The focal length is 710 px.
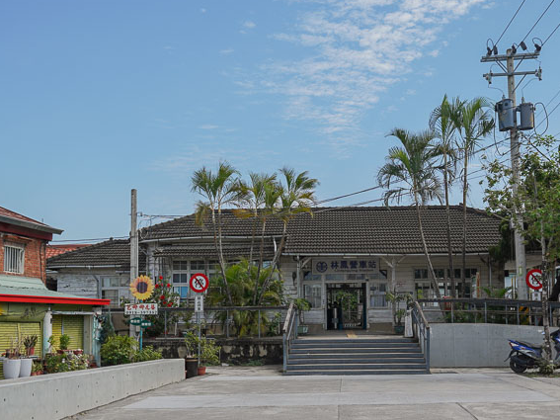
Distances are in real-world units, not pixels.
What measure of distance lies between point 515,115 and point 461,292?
759 centimetres

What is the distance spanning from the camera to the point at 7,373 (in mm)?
16315

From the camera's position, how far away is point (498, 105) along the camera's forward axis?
72.5ft

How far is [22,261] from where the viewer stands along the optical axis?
2110 cm

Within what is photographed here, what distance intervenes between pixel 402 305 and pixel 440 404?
1548 centimetres

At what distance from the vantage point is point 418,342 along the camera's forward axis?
21.2m

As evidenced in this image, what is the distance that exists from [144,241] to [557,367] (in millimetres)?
16280

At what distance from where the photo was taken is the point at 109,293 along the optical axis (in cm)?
2942

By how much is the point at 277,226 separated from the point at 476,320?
32.9 feet

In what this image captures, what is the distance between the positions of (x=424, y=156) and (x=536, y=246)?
219 inches

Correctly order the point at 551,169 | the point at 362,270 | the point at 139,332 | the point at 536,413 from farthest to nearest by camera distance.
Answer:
the point at 362,270 → the point at 139,332 → the point at 551,169 → the point at 536,413

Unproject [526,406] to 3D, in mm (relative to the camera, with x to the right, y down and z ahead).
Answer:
(3983, 3169, 11109)

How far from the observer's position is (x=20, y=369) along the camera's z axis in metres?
16.6

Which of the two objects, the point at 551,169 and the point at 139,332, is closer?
the point at 551,169

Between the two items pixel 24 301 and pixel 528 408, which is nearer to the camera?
pixel 528 408

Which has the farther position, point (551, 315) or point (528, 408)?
point (551, 315)

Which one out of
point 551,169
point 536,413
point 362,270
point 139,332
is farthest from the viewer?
point 362,270

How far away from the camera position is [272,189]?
77.3 ft

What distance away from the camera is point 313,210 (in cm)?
3192

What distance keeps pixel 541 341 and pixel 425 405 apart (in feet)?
34.2

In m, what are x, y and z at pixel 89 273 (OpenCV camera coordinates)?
(-7.94, 2.65, 29.71)

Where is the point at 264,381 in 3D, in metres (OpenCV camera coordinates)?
(-0.38, 4.18, 17.01)

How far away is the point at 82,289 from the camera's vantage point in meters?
29.8
